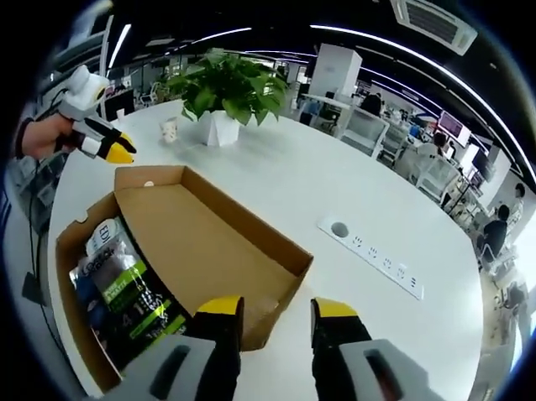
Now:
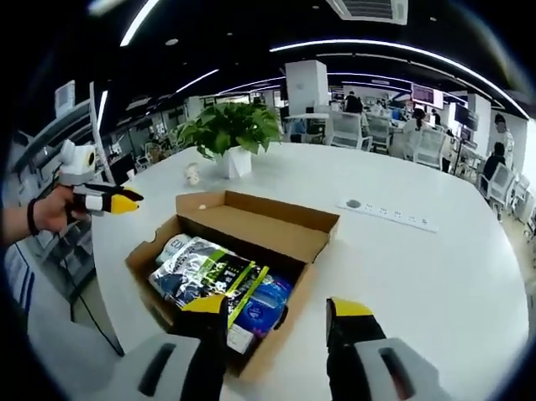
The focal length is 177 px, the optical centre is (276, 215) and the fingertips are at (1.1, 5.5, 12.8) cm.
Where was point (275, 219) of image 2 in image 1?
[233, 229]
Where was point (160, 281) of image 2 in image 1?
[76, 284]
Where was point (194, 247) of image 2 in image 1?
[114, 250]
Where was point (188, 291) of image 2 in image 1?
[97, 312]
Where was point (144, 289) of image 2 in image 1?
[64, 285]
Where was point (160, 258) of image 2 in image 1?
[87, 246]
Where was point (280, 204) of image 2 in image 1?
[244, 212]
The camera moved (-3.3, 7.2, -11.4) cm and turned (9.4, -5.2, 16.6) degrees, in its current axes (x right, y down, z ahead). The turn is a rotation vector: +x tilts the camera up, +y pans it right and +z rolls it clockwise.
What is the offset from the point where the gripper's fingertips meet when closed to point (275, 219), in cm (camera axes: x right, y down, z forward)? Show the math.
In image 1: (233, 229)
Lens distortion: small
Without the rotation = (233, 229) rotated by (-9.4, 5.2, -16.6) degrees = (258, 268)
Disparity in y = 268 - 219 = 49 px
Pixels from centre = 268 - 215 = 53 px
Depth = (focal length × move down - pixels from centre × move ahead) / disparity = (177 × 7.2 - 53 × (-11.4)) / 49 = (1274.4 - (-604.2)) / 49 = 1878.6 / 49 = 38.3 cm
Right of the camera = (x - centre x) × depth / focal length = (275 - 276) × 38.3 / 177 = -0.2 cm
Down from the camera = (y - centre y) × depth / focal length = (219 - 215) × 38.3 / 177 = 0.9 cm
From the fingertips = (right, down, depth) - fingertips = (-0.2, 0.9, 38.3) - (1.1, 5.5, 12.8) = (-1.3, -4.6, 25.5) cm
Between the fingers? no
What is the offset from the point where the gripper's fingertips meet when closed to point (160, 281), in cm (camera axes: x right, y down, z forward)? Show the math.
In image 1: (76, 284)
Lens distortion: too large to triangulate
Depth by eye ≈ 21.0 cm
Right of the camera ≈ -17.4 cm
Down from the camera ≈ 9.9 cm
From the fingertips = (right, down, depth) - fingertips = (-17.4, 9.9, 21.0) - (1.1, 5.5, 12.8) = (-18.5, 4.4, 8.2) cm
Between the fingers? no
